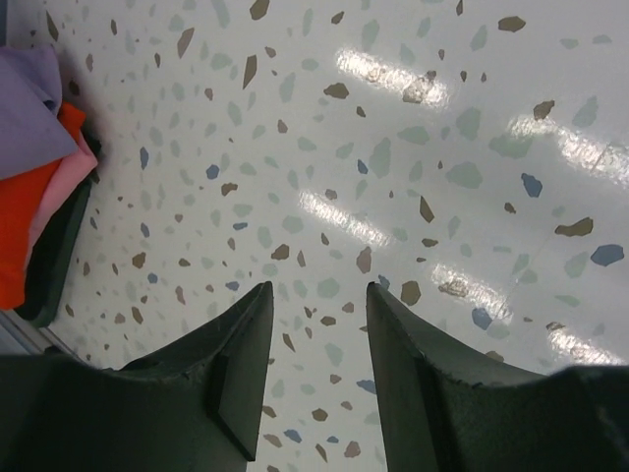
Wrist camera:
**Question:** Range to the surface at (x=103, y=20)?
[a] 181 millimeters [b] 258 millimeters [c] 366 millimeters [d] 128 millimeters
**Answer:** [c]

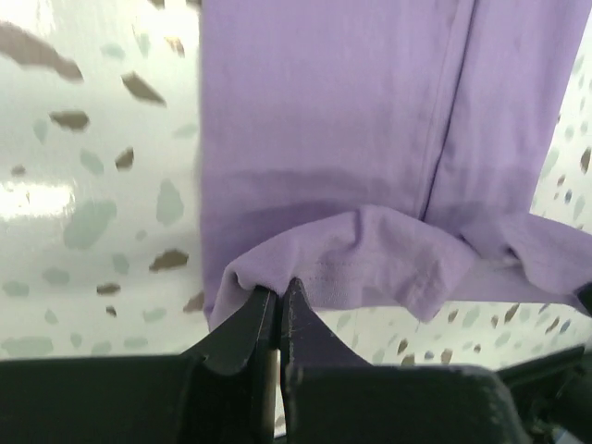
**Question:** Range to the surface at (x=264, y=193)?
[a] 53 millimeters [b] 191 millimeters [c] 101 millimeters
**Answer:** [b]

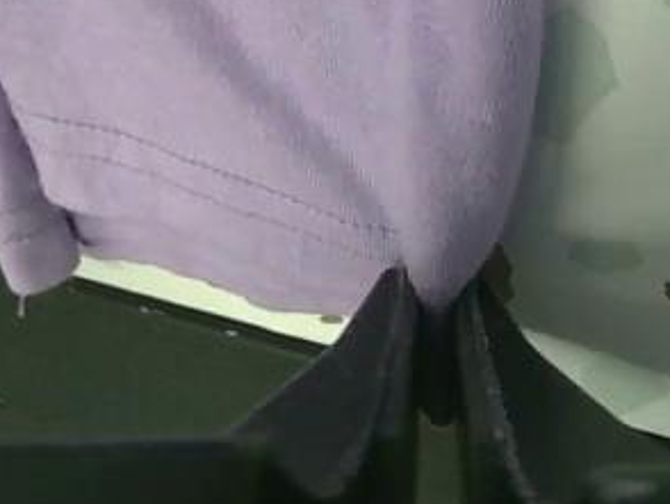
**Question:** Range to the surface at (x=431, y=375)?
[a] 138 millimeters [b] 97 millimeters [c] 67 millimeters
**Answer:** [a]

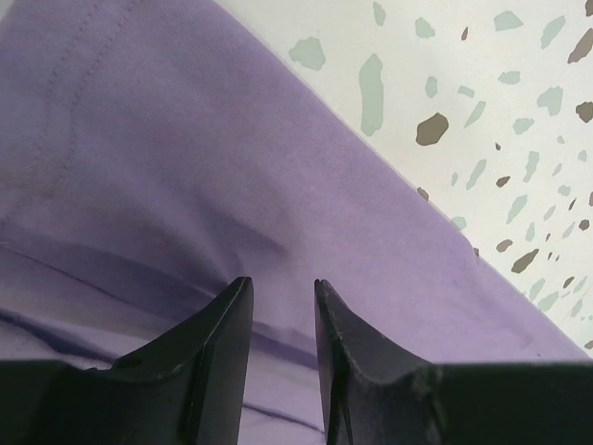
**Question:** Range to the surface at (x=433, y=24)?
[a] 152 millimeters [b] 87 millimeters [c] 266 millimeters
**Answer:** [a]

